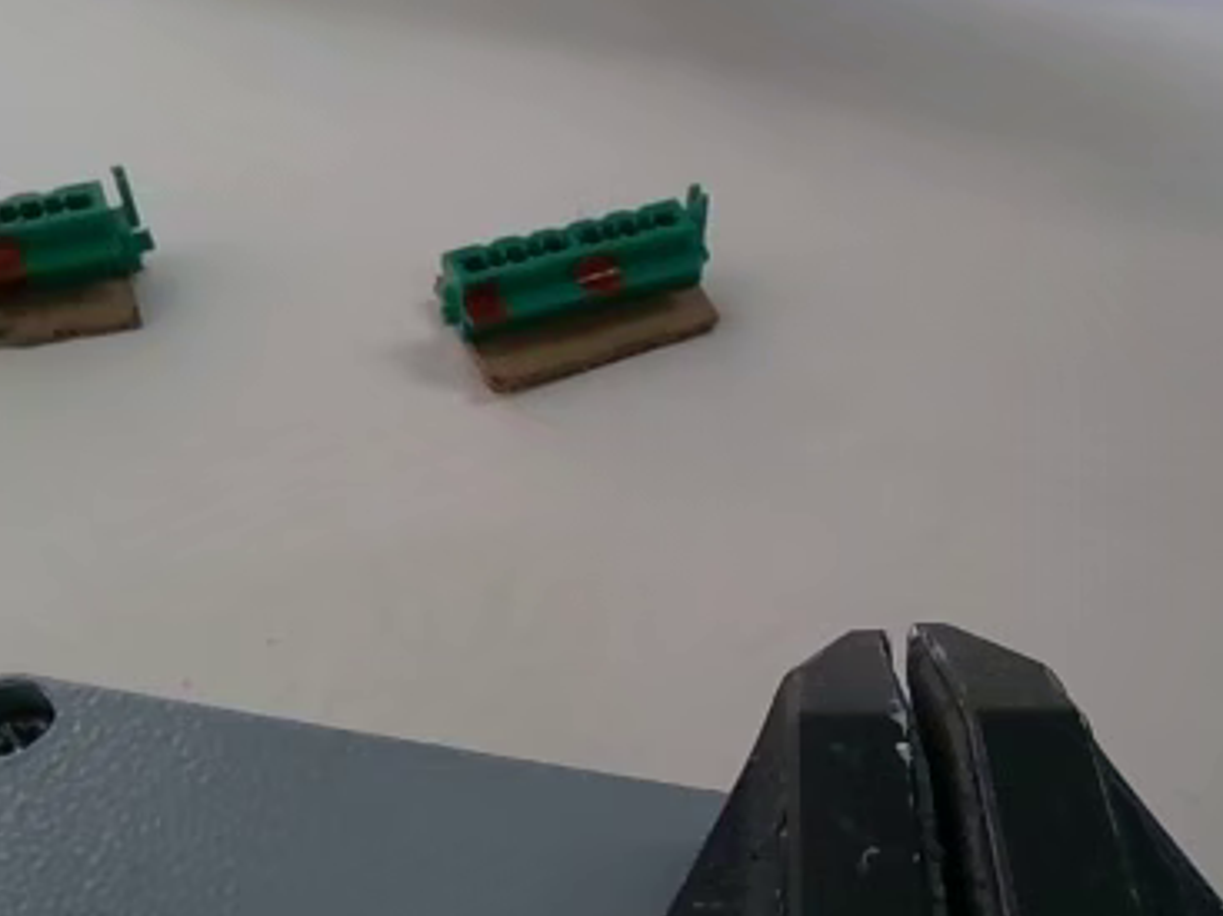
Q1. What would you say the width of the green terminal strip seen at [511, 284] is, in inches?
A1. about 0.5 in

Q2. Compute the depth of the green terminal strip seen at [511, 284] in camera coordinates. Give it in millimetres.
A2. about 192 mm

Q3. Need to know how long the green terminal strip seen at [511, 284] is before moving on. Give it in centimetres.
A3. about 4.2 cm

